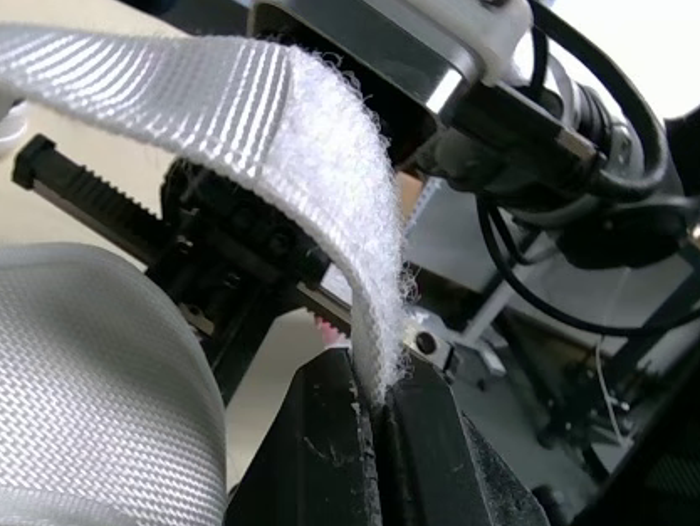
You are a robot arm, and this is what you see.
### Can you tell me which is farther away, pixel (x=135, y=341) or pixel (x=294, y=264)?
pixel (x=294, y=264)

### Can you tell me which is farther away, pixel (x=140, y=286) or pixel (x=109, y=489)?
pixel (x=140, y=286)

